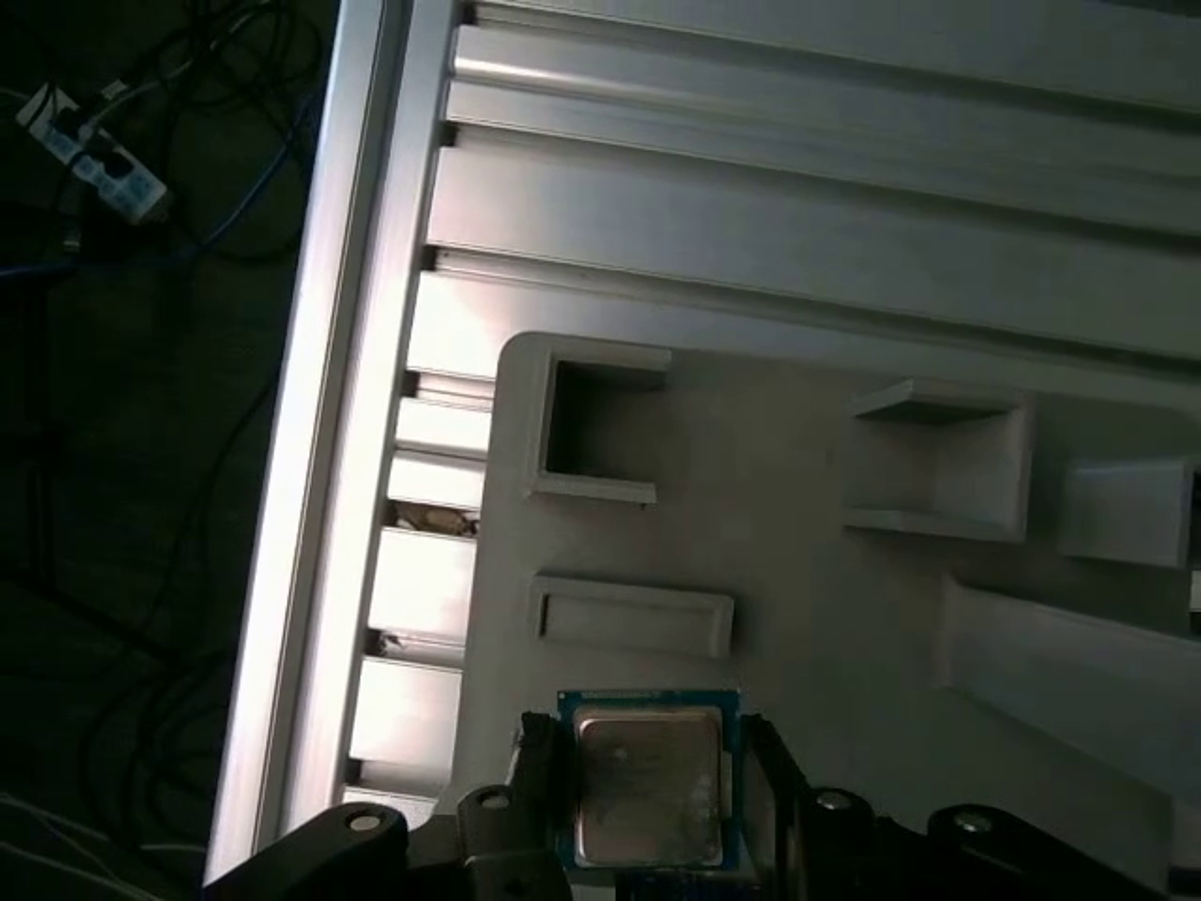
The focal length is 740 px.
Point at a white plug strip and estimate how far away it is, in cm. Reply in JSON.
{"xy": [136, 196], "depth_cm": 105.2}
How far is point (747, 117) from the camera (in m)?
0.24
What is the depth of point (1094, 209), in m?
0.24
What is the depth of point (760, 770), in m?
0.13
